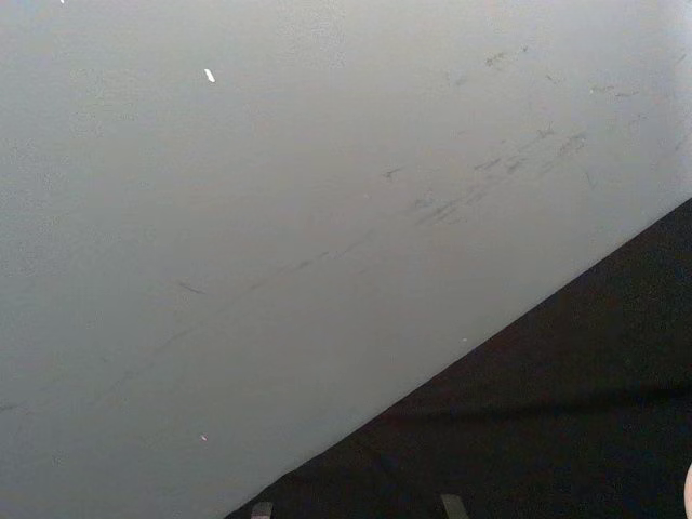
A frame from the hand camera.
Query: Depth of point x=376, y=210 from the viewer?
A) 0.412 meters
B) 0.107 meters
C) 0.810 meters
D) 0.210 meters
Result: A)
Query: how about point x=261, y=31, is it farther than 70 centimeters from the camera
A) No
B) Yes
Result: A)
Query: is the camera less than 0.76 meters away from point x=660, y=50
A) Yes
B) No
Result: A)
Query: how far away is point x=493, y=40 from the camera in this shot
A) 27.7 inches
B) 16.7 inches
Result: B)
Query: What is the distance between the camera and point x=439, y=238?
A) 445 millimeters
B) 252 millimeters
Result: A)
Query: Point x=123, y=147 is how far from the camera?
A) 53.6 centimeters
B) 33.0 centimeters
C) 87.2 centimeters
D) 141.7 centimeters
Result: B)
